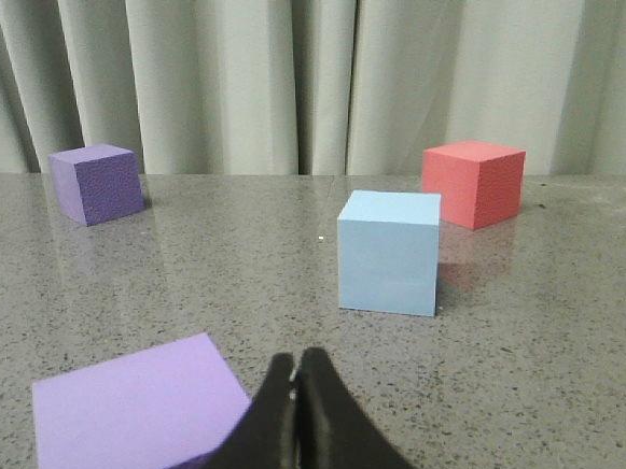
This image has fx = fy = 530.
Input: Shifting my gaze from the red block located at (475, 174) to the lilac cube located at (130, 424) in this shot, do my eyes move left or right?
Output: left
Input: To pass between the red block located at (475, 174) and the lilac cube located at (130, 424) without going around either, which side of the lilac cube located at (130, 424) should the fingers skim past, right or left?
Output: right
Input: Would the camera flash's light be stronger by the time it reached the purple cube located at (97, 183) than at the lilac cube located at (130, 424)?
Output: no
